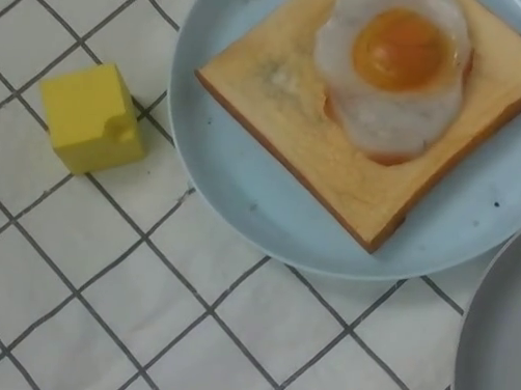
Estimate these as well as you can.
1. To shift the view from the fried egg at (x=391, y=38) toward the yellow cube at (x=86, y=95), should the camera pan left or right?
left
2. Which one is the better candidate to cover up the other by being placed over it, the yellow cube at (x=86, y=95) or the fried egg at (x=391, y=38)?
the fried egg
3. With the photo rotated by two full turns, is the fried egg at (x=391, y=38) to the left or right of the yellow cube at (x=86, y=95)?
right
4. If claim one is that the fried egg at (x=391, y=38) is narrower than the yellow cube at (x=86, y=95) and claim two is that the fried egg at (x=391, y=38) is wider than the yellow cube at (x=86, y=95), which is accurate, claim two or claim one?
claim two
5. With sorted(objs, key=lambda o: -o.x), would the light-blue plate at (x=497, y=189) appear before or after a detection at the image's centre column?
before
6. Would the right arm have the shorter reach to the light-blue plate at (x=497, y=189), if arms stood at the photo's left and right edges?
yes
